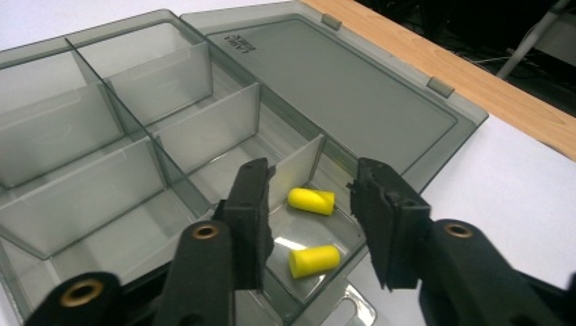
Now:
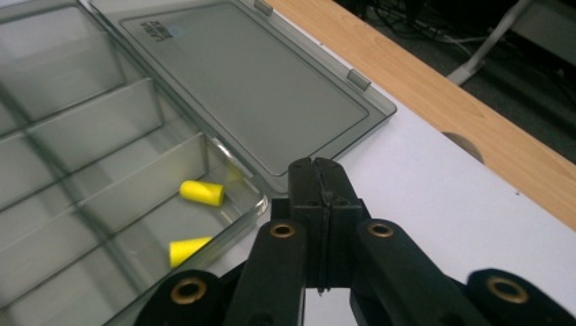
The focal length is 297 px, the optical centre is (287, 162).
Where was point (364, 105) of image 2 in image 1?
[451, 112]
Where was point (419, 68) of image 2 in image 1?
[485, 78]
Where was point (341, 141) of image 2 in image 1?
[437, 148]
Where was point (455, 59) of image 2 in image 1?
hidden
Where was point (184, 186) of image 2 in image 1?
[293, 193]
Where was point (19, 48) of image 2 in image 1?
[117, 62]
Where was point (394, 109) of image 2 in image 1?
[484, 116]
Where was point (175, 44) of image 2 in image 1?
[259, 55]
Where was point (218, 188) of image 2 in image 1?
[330, 195]
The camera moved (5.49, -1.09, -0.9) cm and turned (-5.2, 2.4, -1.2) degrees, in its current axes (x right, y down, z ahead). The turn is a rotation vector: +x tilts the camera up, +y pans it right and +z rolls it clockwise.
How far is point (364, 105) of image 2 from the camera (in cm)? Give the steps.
Same point in image 1: (451, 112)
Lens distortion: small
Corrected for the turn = (451, 112) rotated by (5.2, -2.4, 1.2) degrees = (439, 89)
Shift in x = 439 − 364 = 75 px
Pixels from centre = 439 − 287 = 152 px
Depth = (focal length × move right − pixels from centre × move ahead) / shift = (297 × 5.49 − 152 × (-0.9)) / 75 = (1630.53 − (-136.8)) / 75 = 1767.33 / 75 = 23.6 cm
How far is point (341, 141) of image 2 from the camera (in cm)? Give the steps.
Same point in image 1: (437, 148)
Lens distortion: small
Corrected for the turn = (437, 148) rotated by (5.2, -2.4, 1.2) degrees = (423, 124)
Shift in x = 423 − 341 = 82 px
Pixels from centre = 423 − 287 = 136 px
Depth = (focal length × move right − pixels from centre × move ahead) / shift = (297 × 5.49 − 136 × (-0.9)) / 82 = (1630.53 − (-122.4)) / 82 = 1752.93 / 82 = 21.4 cm
